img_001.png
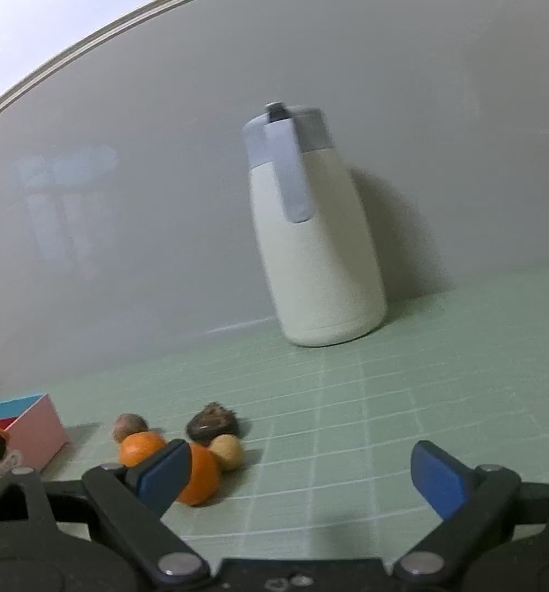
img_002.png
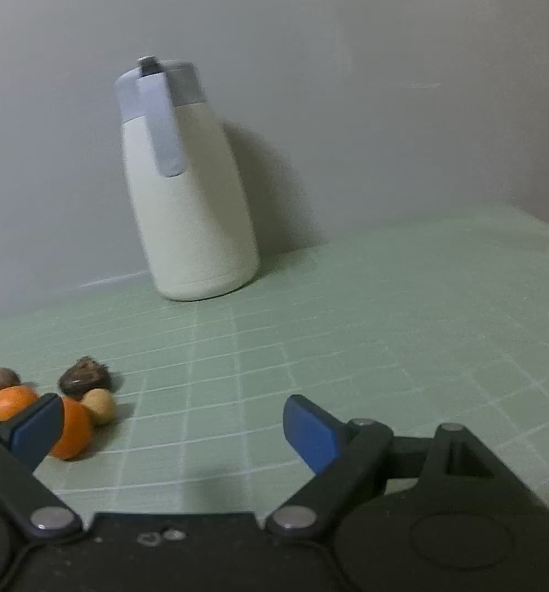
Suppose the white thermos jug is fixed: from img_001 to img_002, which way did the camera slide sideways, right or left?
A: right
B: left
A
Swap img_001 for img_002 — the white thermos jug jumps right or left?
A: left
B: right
A
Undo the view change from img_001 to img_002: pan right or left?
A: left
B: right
A
